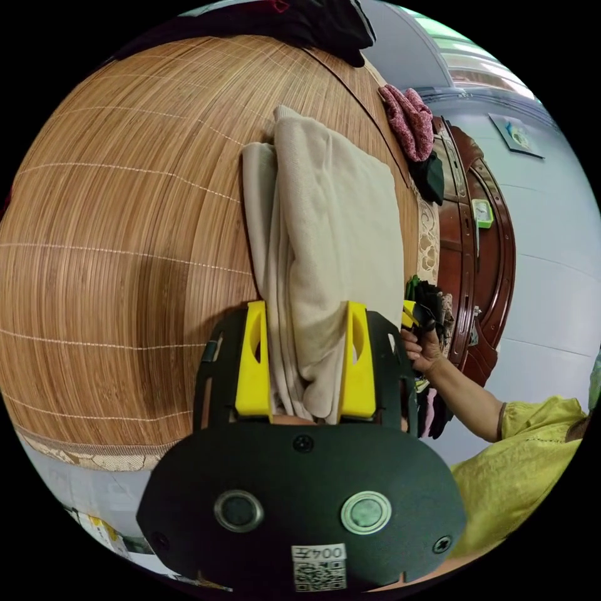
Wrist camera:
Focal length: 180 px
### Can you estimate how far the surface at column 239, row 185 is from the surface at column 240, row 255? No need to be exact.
8 cm

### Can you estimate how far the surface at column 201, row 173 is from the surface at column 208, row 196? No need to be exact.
3 cm

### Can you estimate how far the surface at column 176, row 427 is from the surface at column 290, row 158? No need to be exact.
28 cm

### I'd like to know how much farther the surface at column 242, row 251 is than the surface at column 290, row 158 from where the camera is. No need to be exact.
6 cm

